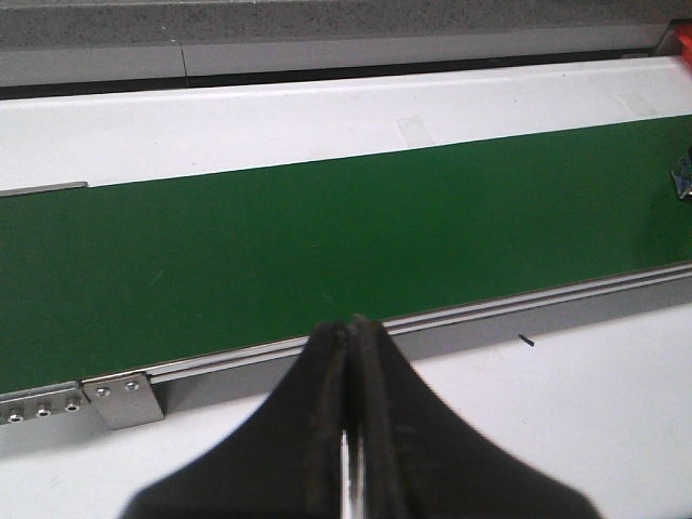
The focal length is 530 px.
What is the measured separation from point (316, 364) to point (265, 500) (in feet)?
0.125

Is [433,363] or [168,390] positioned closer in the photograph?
[168,390]

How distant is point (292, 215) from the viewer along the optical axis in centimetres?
38.2

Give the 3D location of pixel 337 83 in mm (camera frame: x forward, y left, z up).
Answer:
(595, 10, 170)

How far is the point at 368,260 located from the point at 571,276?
14.0 cm

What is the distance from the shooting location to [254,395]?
1.209ft

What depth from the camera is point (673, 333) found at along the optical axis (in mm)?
428

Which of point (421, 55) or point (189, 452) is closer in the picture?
point (189, 452)

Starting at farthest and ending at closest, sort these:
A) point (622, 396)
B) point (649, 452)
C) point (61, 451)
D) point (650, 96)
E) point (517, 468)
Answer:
1. point (650, 96)
2. point (622, 396)
3. point (649, 452)
4. point (61, 451)
5. point (517, 468)

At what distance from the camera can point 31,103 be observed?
1.732ft

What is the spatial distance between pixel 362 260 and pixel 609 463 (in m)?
0.214

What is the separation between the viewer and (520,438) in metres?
0.364

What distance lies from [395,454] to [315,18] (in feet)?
1.726

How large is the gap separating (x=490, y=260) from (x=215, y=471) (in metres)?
0.329

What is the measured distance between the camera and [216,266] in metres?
0.348

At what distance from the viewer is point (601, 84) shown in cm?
63.9

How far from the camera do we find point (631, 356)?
0.412m

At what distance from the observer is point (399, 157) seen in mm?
429

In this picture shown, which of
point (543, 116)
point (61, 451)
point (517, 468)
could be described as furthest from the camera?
point (543, 116)

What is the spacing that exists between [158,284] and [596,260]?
0.299 metres

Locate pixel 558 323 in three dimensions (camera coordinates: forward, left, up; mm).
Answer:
(425, -169, -70)

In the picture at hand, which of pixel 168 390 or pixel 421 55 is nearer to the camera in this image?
pixel 168 390

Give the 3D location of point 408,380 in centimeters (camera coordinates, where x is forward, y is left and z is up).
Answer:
(8.7, -1.0, -2.4)
